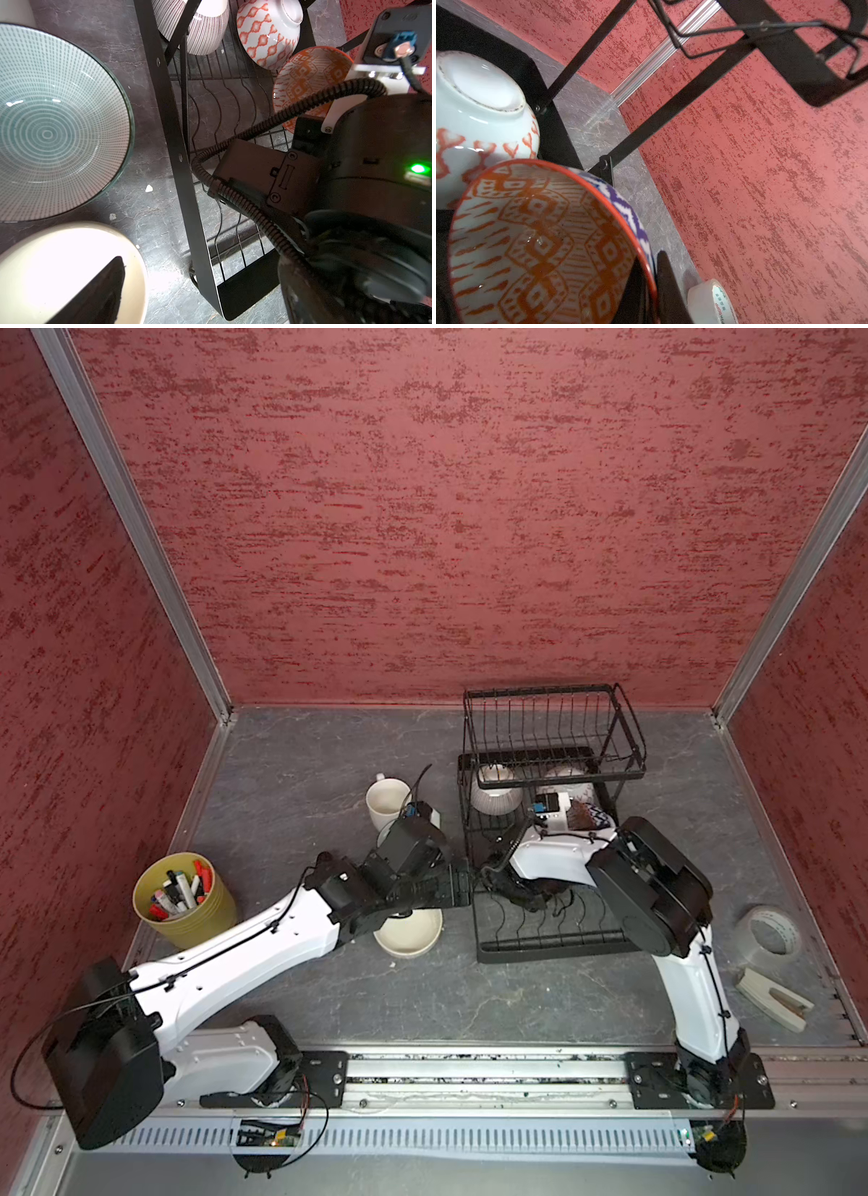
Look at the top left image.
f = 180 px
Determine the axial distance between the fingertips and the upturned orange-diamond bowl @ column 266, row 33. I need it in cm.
About 24.7 centimeters.
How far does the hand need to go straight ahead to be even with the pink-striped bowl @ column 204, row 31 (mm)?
222 millimeters along the approach axis.
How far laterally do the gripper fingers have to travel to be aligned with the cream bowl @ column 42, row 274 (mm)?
Roughly 150 millimeters left.
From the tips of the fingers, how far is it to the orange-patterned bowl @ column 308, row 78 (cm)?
29.3 centimeters away.
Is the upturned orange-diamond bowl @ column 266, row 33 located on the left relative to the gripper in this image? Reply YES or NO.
NO
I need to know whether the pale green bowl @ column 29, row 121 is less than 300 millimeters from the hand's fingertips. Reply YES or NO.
YES
